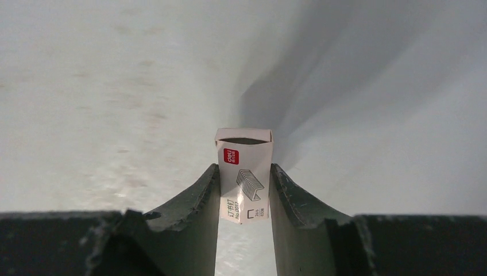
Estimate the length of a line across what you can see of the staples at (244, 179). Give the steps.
True span ≈ 5.5 cm
Endpoints: (244, 128), (244, 223)
Span in the image = 223 - 128 = 95 px
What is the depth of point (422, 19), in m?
0.132
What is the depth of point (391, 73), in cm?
14.4
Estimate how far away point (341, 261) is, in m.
0.043
